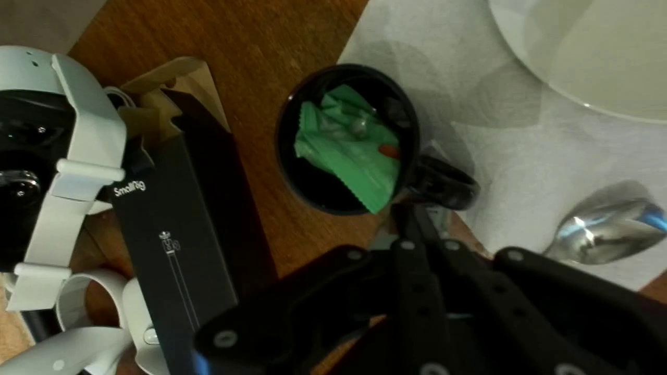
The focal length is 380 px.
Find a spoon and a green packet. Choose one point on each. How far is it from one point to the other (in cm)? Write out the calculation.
Spoon: pixel (606, 232), depth ≈ 23.8 cm
Green packet: pixel (347, 154), depth ≈ 21.4 cm
Gap across the image ≈ 16.8 cm
Depth gap = 23.8 − 21.4 = 2.4 cm
Straight-line distance = √(gap across the image² + depth gap²) = √(16.8² + 2.4²) = 17.0 cm
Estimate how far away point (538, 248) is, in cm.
26.9
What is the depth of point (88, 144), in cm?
24.9
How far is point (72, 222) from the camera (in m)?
0.334
